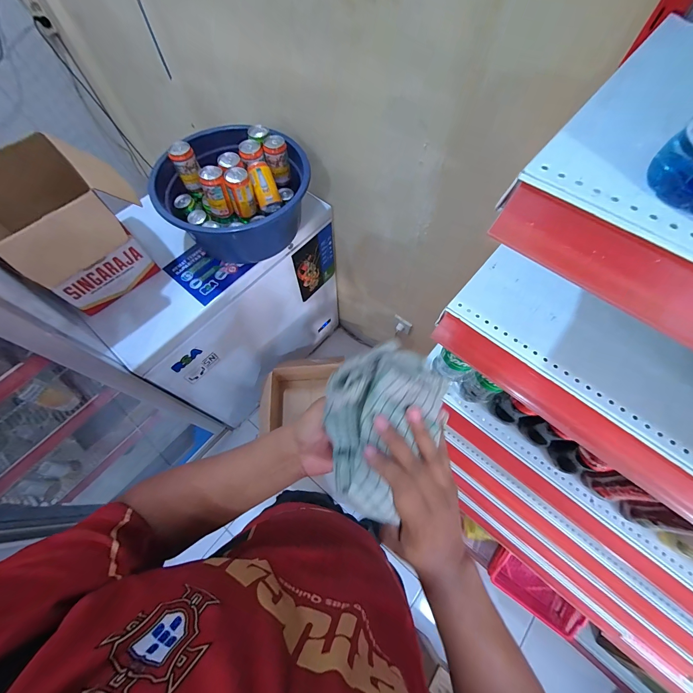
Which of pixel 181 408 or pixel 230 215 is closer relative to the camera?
pixel 230 215

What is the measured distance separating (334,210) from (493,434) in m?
0.882

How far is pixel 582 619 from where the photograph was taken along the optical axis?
3.512 feet

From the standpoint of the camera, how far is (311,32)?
72.3cm

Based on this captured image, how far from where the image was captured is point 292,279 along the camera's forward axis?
3.811 ft

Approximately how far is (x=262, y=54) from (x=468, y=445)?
1.212 m

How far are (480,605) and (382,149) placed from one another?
0.908m

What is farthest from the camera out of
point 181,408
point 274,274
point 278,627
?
point 181,408

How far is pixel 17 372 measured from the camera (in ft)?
2.251

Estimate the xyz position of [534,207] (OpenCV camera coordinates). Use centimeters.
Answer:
(13.5, -9.9, 22.3)

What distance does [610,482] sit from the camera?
47.1 cm

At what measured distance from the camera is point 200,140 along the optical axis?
87.6 cm

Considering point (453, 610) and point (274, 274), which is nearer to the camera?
point (453, 610)

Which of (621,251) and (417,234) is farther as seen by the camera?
(417,234)

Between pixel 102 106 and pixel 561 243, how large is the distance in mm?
2443

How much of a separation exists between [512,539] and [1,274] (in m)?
1.580

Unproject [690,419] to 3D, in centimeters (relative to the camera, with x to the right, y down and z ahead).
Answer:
(35.5, 7.5, 32.1)

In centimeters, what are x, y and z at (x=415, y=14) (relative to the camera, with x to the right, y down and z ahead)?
(12.3, -59.1, 55.4)

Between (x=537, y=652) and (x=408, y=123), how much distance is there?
6.150 ft

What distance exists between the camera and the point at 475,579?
32.8 centimetres

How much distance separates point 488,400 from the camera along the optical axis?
0.555 meters

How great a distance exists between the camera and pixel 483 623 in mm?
317

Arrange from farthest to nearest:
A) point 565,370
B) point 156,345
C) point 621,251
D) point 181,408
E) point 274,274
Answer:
point 181,408 → point 274,274 → point 156,345 → point 565,370 → point 621,251
